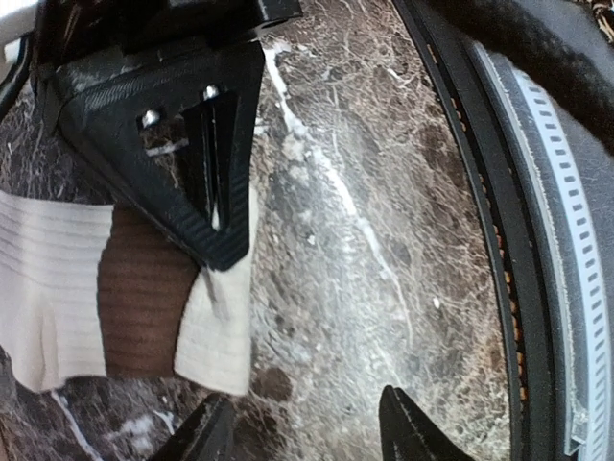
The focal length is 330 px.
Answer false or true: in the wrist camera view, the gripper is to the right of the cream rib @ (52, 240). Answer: True
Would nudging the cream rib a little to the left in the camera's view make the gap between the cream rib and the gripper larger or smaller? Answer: Larger
